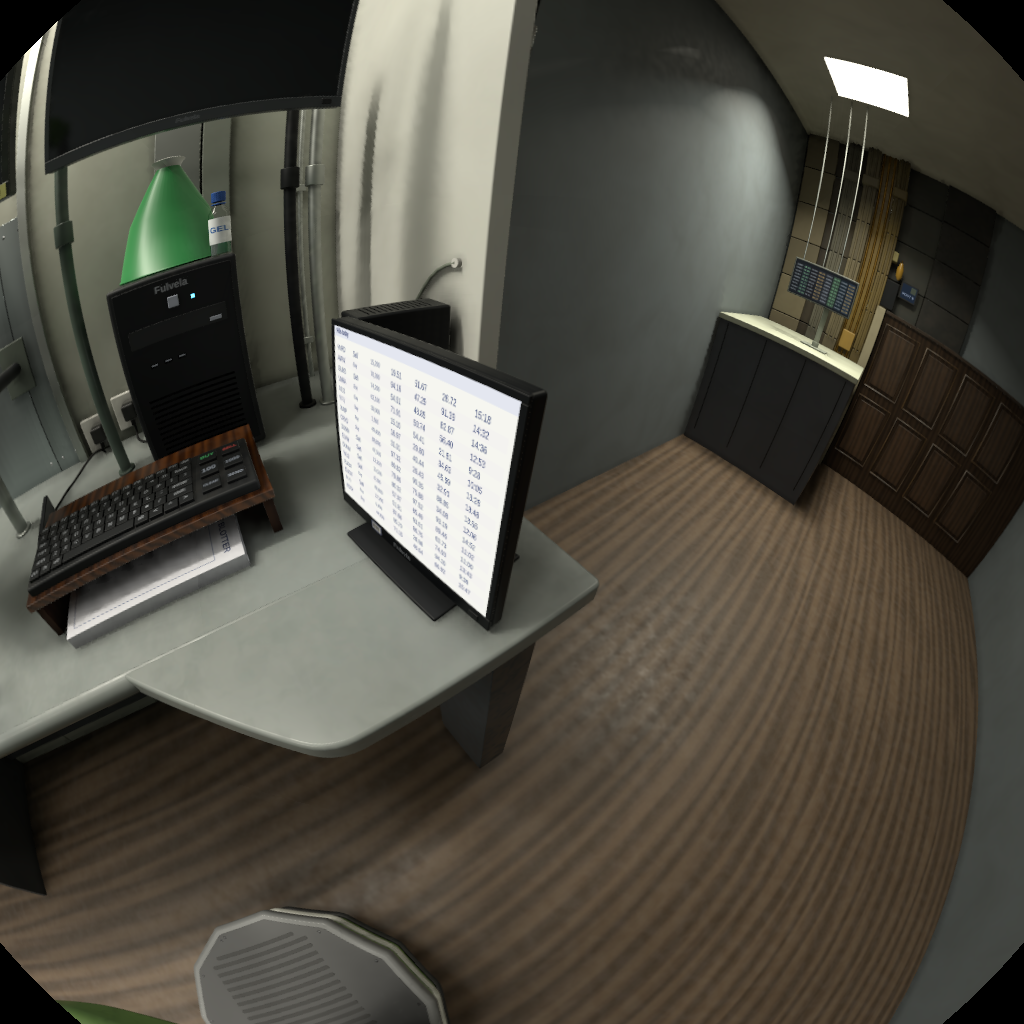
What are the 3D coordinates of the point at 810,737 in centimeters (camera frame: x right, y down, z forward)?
(122.4, 92.5, 115.0)

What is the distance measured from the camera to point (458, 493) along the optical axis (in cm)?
34.7

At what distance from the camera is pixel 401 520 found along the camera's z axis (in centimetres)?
44.0

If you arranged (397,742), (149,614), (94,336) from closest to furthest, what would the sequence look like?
1. (149,614)
2. (94,336)
3. (397,742)

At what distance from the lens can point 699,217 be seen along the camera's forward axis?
1580 millimetres

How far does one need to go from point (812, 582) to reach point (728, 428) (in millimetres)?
1289

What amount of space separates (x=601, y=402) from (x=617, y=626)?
1096 mm

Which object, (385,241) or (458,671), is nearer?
(458,671)

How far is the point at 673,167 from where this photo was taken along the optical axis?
126.4 centimetres

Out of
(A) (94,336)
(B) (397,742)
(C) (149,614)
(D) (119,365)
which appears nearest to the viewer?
(C) (149,614)

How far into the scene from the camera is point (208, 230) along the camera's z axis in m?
0.403

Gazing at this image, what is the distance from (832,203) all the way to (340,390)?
13.694ft

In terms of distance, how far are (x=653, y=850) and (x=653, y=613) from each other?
97.6 cm

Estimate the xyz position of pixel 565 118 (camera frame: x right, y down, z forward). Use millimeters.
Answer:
(177, -1304, 874)

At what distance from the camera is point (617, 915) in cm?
72.2

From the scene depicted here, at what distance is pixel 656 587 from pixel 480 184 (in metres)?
1.704

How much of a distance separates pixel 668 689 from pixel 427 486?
137.3 cm

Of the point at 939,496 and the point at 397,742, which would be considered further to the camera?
the point at 939,496

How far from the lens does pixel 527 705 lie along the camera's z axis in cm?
127.7

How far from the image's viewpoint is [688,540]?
6.583 feet

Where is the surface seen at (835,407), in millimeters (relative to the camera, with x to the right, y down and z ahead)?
(2049, -662, 1918)

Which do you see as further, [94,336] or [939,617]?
[939,617]

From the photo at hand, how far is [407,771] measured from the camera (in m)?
1.051
